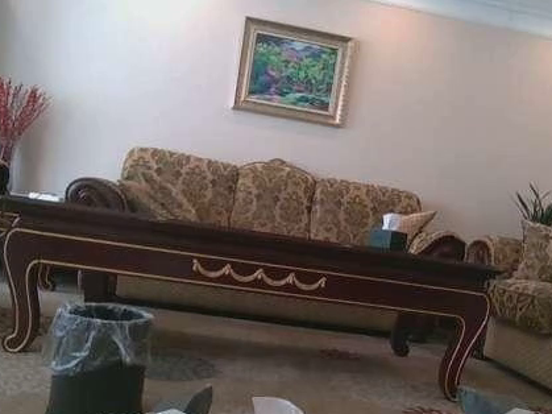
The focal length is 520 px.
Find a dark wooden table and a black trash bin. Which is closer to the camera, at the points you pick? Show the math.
Dark wooden table: at (227, 266), depth ≈ 174.3 cm
Black trash bin: at (96, 364), depth ≈ 116.1 cm
Comparison: 116.1 < 174.3
Answer: black trash bin
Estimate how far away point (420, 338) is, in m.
3.035
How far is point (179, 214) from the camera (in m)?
2.903
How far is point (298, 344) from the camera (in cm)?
246.6
